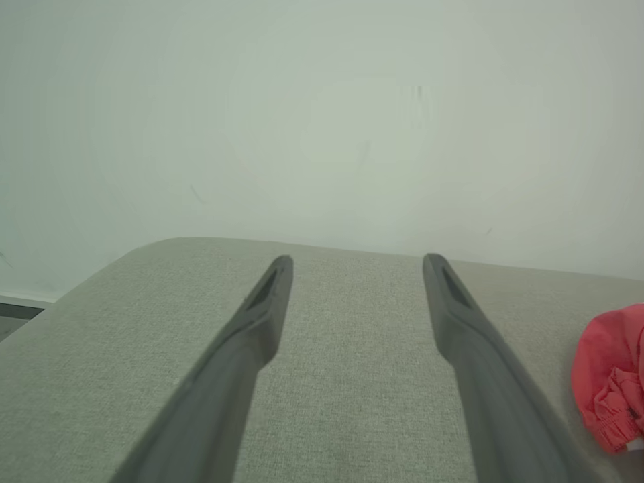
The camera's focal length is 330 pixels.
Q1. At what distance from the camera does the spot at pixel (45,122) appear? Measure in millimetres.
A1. Its depth is about 635 mm.

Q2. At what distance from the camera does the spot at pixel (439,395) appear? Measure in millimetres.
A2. Its depth is about 243 mm.

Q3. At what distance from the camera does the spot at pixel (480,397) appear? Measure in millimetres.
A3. Its depth is about 65 mm.

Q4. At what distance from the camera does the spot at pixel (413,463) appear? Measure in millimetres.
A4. Its depth is about 200 mm.

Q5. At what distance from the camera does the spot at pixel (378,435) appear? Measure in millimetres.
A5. Its depth is about 217 mm.

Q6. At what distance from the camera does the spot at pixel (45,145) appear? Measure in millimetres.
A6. Its depth is about 649 mm.

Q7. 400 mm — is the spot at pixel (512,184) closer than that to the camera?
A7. no

